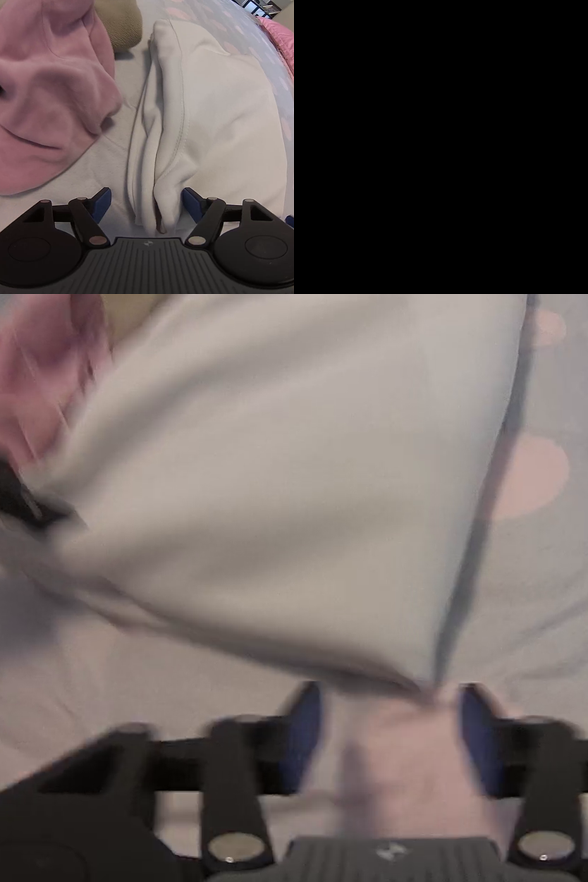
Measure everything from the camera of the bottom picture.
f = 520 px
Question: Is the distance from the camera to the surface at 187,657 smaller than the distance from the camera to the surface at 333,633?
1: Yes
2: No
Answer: 2

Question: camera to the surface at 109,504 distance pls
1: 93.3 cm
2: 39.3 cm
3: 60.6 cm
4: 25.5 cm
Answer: 4

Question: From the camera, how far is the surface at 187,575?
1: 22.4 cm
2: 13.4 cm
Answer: 1

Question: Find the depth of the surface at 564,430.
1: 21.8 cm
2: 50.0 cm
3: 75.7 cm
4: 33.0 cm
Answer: 1

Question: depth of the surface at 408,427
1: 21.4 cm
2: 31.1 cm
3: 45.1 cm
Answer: 1

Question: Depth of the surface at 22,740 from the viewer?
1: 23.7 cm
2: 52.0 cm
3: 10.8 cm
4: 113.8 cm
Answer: 1

